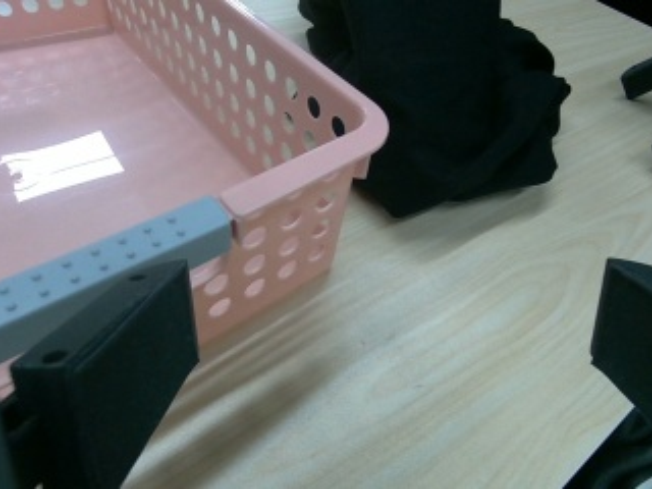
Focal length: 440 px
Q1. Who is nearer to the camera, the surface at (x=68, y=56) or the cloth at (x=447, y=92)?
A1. the cloth at (x=447, y=92)

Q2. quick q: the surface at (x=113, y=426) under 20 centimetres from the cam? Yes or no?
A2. yes

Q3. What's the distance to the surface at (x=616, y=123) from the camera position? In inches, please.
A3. approx. 12.6 inches

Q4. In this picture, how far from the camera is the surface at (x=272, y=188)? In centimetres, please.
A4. approx. 12.1 centimetres

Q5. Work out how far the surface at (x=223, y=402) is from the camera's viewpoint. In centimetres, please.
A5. approx. 16.6 centimetres

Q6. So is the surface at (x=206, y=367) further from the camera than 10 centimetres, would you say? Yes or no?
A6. yes

